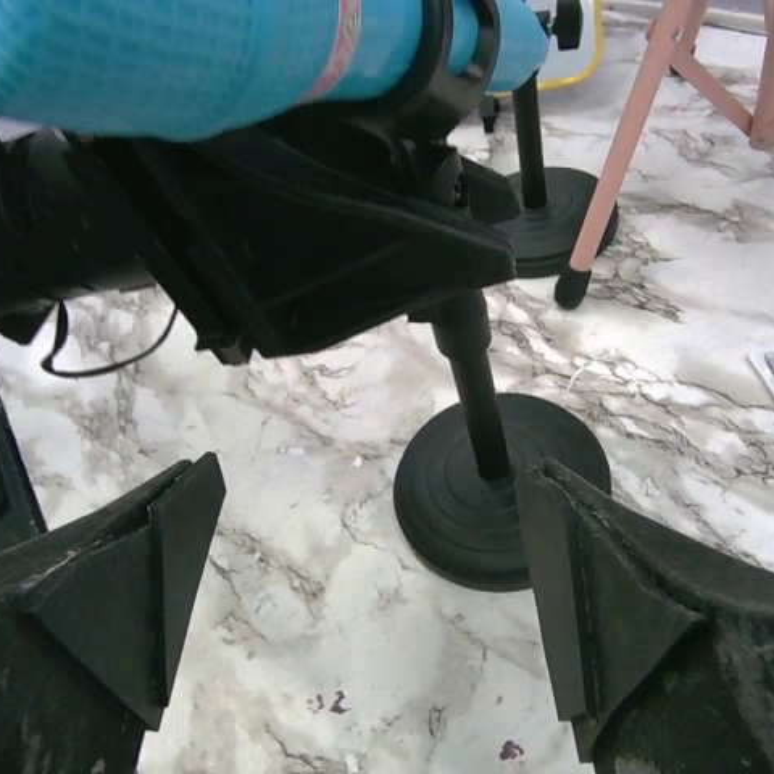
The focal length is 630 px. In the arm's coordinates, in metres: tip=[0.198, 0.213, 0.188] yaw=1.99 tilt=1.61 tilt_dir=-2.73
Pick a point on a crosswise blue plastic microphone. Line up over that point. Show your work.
Crosswise blue plastic microphone: at (149, 68)
Spot straight below the gripper: (481, 698)
Error right in the image ≈ -0.008 m
Error up in the image ≈ 0.011 m
Image right, in the arm's axes = (cos(yaw), sin(yaw)) = (cos(1.99), sin(1.99)) = (-0.407, 0.913)
Image up, in the arm's axes = (-sin(yaw), cos(yaw)) = (-0.913, -0.407)
Move = error right · image right + error up · image up = -0.008 · (-0.407, 0.913) + 0.011 · (-0.913, -0.407) = (-0.007, -0.012) m
Goal = tip + move = (0.198, 0.213) + (-0.007, -0.012) = (0.191, 0.201) m
Distance to move = √((-0.007)² + (-0.012)²) = 0.014 m
Already lined up (within 0.02 m)? 0.014 < 0.02, so yes
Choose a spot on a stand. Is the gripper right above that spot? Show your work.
Stand: at (457, 471)
Spot straight below the gripper: (481, 698)
Error right in the image ≈ 0.000 m
Error up in the image ≈ 0.107 m
Image right, in the arm's axes = (cos(yaw), sin(yaw)) = (cos(1.99), sin(1.99)) = (-0.407, 0.913)
Image up, in the arm's axes = (-sin(yaw), cos(yaw)) = (-0.913, -0.407)
Move = error right · image right + error up · image up = 0.000 · (-0.407, 0.913) + 0.107 · (-0.913, -0.407) = (-0.098, -0.044) m
Goal = tip + move = (0.198, 0.213) + (-0.098, -0.044) = (0.100, 0.169) m
Distance to move = √((-0.098)² + (-0.044)²) = 0.107 m
Lined up (within 0.02 m)? 0.107 ≥ 0.02, so no
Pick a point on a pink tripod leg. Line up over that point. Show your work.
Pink tripod leg: at (574, 281)
Spot straight below the gripper: (481, 698)
Error right in the image ≈ 0.085 m
Error up in the image ≈ 0.228 m
Image right, in the arm's axes = (cos(yaw), sin(yaw)) = (cos(1.99), sin(1.99)) = (-0.407, 0.913)
Image up, in the arm's axes = (-sin(yaw), cos(yaw)) = (-0.913, -0.407)
Move = error right · image right + error up · image up = 0.085 · (-0.407, 0.913) + 0.228 · (-0.913, -0.407) = (-0.243, -0.015) m
Goal = tip + move = (0.198, 0.213) + (-0.243, -0.015) = (-0.045, 0.198) m
Distance to move = √((-0.243)² + (-0.015)²) = 0.243 m
Already lined up (within 0.02 m)? 0.243 ≥ 0.02, so no
